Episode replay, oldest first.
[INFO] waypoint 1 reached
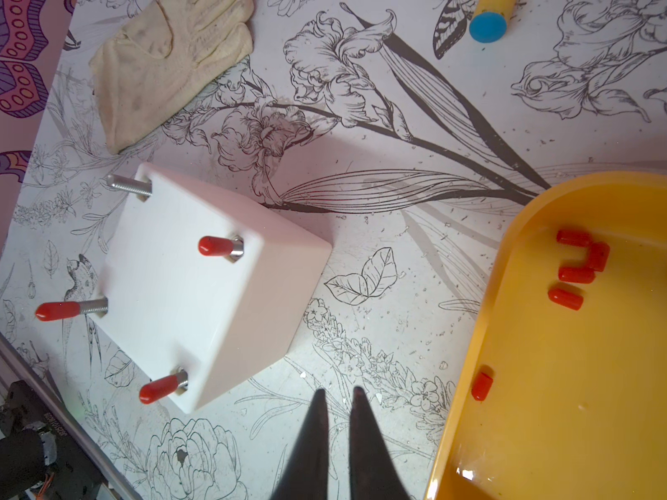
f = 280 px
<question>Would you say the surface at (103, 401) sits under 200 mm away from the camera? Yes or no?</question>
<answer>no</answer>
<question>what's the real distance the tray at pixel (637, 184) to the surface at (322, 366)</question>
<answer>232 mm</answer>
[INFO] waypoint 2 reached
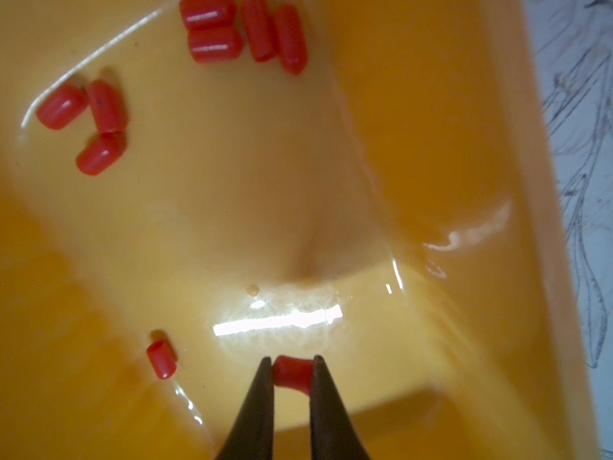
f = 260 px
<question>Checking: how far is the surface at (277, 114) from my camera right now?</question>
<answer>100 mm</answer>
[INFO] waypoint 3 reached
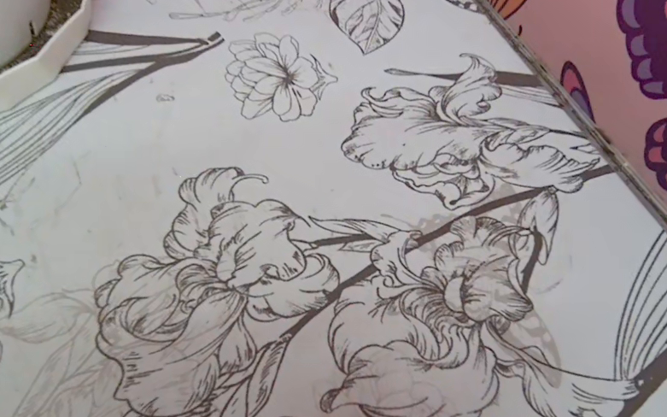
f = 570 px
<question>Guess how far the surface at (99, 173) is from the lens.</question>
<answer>252 mm</answer>
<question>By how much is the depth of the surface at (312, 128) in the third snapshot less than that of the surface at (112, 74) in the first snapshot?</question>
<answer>68 mm</answer>
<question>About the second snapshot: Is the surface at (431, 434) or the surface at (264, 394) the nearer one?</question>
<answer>the surface at (264, 394)</answer>
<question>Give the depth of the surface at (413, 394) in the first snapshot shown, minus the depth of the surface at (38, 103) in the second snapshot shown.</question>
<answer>128 mm</answer>
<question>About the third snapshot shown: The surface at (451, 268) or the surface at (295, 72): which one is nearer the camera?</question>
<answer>the surface at (451, 268)</answer>
